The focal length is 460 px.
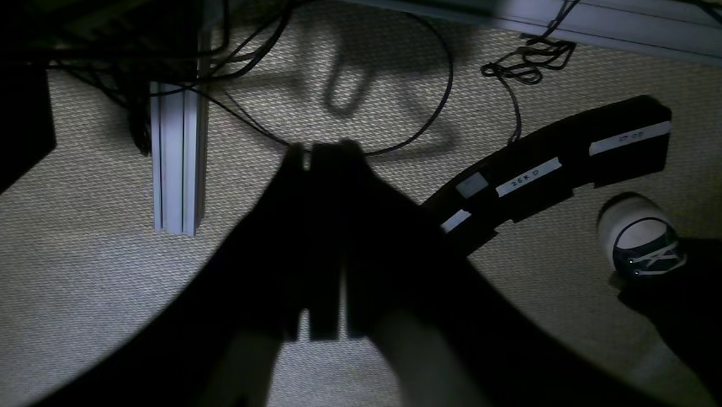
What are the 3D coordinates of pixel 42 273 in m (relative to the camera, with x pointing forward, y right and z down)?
(0.725, -0.520, 0.114)

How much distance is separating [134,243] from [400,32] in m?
0.513

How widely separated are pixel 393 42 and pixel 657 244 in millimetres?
446

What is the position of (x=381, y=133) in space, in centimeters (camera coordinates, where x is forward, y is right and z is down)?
(64.2, 2.8, -9.8)

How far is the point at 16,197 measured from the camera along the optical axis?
65.2 centimetres

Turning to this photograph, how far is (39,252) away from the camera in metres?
0.704

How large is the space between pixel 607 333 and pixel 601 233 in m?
0.241

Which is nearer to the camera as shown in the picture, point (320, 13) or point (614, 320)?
point (320, 13)

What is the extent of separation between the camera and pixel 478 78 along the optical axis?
610 mm

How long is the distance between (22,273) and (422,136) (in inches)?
26.57

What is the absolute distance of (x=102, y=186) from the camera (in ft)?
2.149

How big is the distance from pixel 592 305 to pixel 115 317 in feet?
2.663

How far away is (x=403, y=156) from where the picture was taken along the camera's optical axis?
2.177 feet

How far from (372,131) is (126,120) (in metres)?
0.337

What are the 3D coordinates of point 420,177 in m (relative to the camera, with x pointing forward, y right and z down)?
(0.683, 0.086, -0.039)

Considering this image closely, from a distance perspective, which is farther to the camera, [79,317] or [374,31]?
[79,317]

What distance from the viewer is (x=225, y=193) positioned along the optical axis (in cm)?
67.4

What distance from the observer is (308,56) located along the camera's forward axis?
0.578 m

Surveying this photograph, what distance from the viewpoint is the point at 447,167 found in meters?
0.678

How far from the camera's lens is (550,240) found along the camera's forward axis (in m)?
0.714
